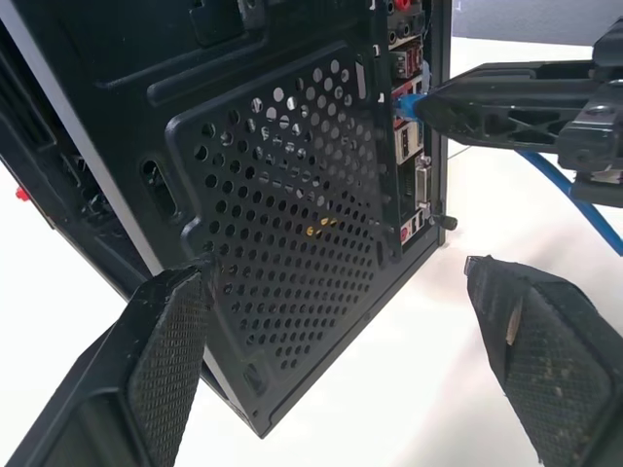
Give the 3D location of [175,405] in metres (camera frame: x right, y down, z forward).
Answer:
(-0.026, 0.032, 0.072)

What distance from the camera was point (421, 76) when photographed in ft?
0.66

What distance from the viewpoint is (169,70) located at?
0.11 m

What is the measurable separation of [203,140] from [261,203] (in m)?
0.04

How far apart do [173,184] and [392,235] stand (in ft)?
0.47

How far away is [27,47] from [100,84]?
1.7 cm

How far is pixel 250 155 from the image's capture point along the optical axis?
0.14 meters

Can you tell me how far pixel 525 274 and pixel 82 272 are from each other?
357 millimetres

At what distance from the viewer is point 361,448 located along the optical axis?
190 mm

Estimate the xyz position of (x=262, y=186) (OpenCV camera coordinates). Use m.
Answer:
(-0.019, -0.019, 0.150)

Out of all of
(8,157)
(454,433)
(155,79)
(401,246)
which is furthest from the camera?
(8,157)

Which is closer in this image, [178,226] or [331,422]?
[178,226]

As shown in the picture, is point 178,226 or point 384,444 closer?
point 178,226

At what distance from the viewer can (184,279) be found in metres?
0.08

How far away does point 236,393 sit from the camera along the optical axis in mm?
174

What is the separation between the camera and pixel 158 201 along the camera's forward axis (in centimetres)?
12.2

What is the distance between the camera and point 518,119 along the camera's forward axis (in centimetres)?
13.6
